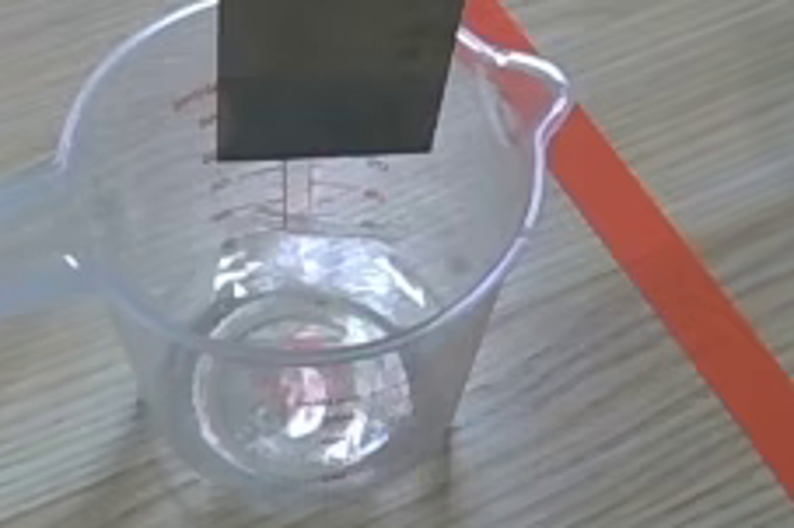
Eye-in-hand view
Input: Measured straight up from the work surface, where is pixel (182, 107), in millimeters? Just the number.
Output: 71
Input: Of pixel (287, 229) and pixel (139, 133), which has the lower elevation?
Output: pixel (287, 229)
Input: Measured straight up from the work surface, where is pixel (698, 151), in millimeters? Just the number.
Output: 0
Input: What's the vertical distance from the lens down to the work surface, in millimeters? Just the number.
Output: 295
